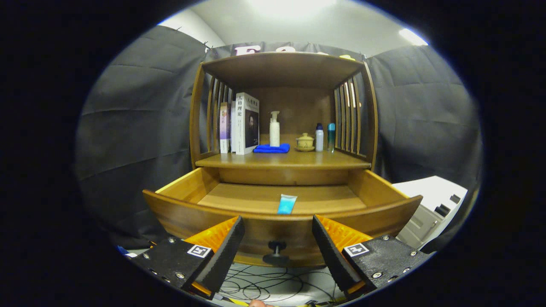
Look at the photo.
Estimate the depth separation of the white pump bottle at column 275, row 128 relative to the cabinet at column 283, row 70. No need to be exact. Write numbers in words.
One hundred sixty-two millimetres
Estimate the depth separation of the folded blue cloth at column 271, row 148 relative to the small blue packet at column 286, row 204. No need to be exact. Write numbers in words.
Two hundred twelve millimetres
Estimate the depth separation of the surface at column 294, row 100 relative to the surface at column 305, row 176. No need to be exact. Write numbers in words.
One hundred ninety-three millimetres
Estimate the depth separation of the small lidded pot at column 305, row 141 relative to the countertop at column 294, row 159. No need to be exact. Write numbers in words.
One hundred forty-four millimetres
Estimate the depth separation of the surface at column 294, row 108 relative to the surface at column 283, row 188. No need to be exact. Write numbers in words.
Two hundred twelve millimetres
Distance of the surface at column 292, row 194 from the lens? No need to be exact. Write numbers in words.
Four hundred sixteen millimetres
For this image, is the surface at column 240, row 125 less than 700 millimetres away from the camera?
Yes
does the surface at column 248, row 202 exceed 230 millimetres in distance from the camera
Yes
